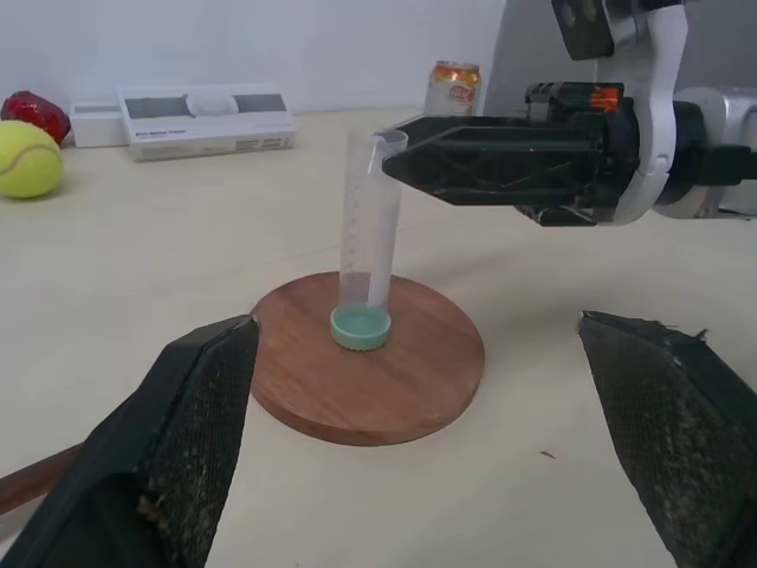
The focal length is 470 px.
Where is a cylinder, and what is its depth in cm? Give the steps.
Location: (361, 320)
Opposite edges: (342, 237), (394, 242)
Size in the image = sqrt((394 - 342)^2 + (242 - 237)^2) = 52 px
Real size ≈ 2.6 cm
Depth = focal length * real size / size in the image = 470 * 2.6 / 52 = 23.5 cm
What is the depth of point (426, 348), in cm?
26.6
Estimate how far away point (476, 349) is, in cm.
26.9
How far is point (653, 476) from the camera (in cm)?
7.6
